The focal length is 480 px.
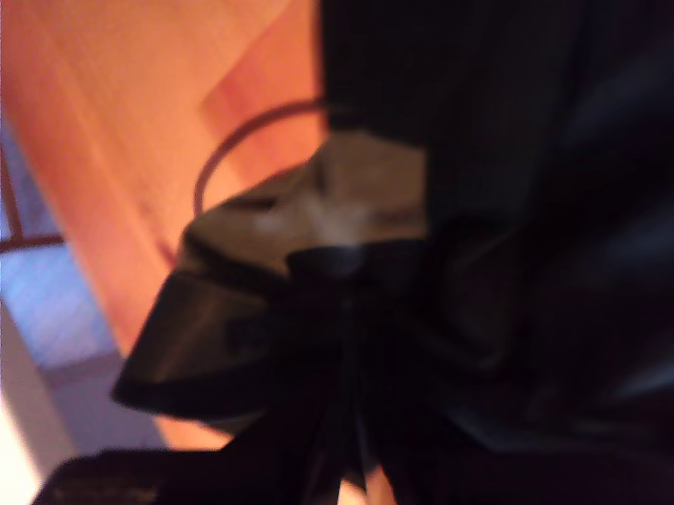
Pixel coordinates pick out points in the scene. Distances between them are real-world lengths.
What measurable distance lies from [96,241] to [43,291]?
45 mm

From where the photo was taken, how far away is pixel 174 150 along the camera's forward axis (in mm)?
160

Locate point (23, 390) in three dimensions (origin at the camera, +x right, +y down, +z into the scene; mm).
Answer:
(-146, 63, 219)

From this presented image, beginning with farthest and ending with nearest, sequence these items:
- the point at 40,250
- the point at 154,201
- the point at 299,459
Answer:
the point at 40,250
the point at 154,201
the point at 299,459

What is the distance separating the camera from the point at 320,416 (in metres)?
0.089

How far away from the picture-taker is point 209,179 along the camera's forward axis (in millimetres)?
155

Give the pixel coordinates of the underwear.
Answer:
(317, 210)

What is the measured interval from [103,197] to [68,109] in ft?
0.119

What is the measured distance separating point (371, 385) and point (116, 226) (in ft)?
0.415

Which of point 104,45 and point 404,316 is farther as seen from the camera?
point 104,45

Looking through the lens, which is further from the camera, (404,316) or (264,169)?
(264,169)

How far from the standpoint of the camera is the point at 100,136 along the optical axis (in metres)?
0.176

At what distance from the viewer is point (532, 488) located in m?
0.052

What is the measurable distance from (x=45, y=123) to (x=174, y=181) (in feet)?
0.239

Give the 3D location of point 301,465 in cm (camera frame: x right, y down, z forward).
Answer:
(-0.6, 3.1, 6.9)

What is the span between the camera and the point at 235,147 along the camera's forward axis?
0.148 metres

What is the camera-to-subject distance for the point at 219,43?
0.146 metres

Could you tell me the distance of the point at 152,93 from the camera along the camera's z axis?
0.161 meters
